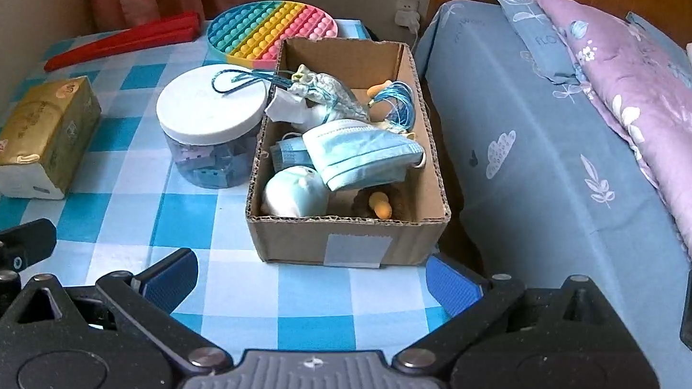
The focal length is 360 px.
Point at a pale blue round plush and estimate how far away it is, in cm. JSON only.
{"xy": [295, 198], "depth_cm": 23.9}
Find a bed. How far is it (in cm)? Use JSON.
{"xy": [540, 155], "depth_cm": 56.0}
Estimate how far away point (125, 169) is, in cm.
33.2
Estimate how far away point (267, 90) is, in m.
0.312
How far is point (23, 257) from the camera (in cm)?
11.3
